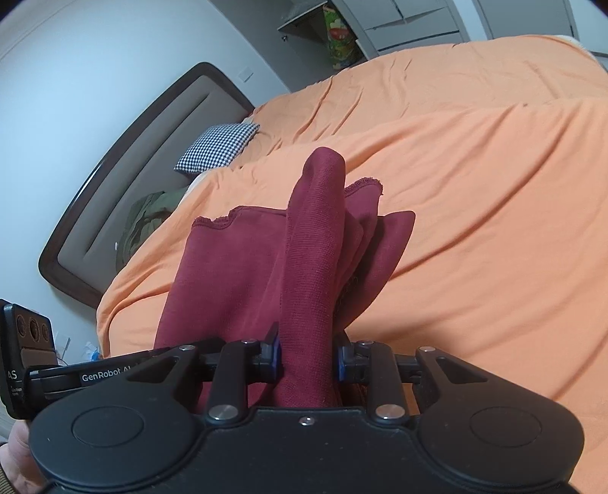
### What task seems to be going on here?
A gripper is picking up or handling a piece of maroon cloth above a bed.

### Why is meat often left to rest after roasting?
Resting helps the meat keep its juices when it is cut.

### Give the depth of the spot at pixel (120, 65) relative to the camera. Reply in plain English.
The spot at pixel (120, 65) is at a depth of 1.254 m.

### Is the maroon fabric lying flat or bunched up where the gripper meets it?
Bunched up

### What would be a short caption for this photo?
Gripper holding maroon cloth over a bed

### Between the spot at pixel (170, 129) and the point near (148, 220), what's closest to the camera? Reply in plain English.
Looking at the spot at pixel (170, 129) and the point near (148, 220), the camera sits closer to the point near (148, 220).

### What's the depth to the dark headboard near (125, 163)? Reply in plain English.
Relative to the camera, the dark headboard near (125, 163) sits at a depth of 1.327 m.

